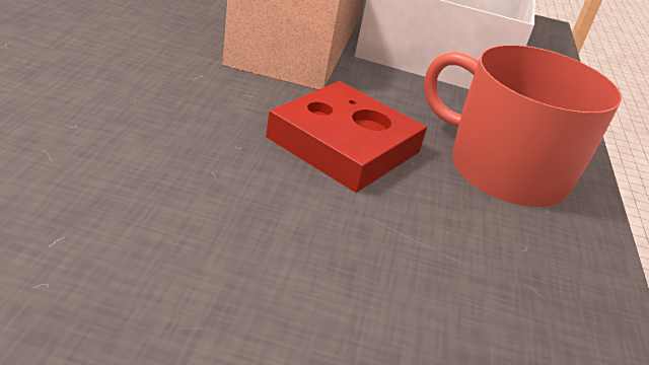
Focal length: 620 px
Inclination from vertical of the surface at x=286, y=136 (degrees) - 0°
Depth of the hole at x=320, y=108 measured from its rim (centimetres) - 0.8 cm
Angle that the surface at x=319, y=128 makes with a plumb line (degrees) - 90°
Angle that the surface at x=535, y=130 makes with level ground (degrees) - 90°
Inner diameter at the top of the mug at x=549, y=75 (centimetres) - 9.5 cm
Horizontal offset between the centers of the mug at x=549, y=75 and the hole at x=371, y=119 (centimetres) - 11.3 cm
